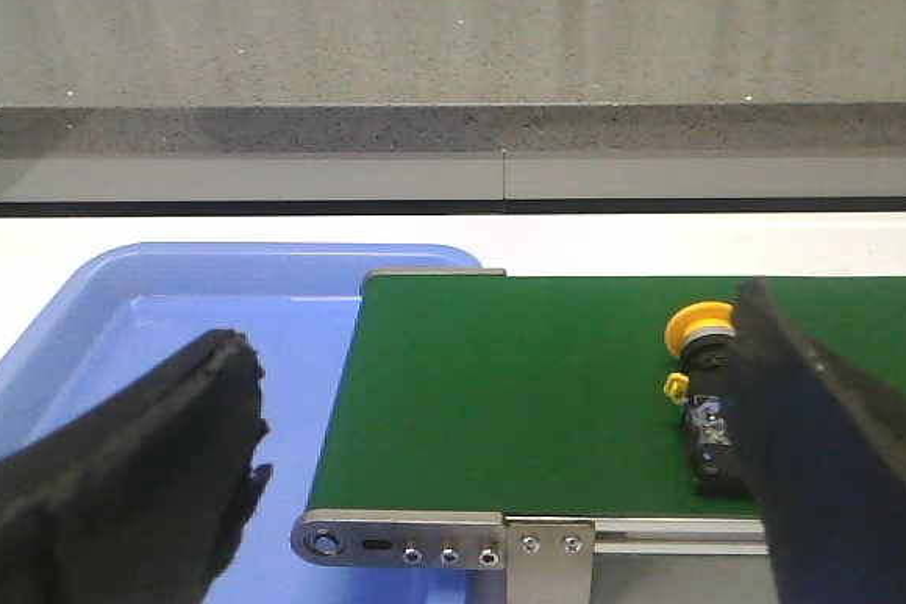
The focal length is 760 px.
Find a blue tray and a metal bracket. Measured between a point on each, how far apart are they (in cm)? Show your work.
Blue tray: at (141, 300), depth ≈ 51.0 cm
Metal bracket: at (550, 551), depth ≈ 29.6 cm
Offset in the image plane ≈ 26.3 cm
Depth offset = 51.0 − 29.6 = 21.4 cm
Straight-line distance = √(offset in the image plane² + depth offset²) = √(26.3² + 21.4²) = 33.9 cm
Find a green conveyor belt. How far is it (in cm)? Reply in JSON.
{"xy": [499, 394], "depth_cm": 34.5}
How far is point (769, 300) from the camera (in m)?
0.104
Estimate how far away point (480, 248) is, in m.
0.564
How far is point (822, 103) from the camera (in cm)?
54.3
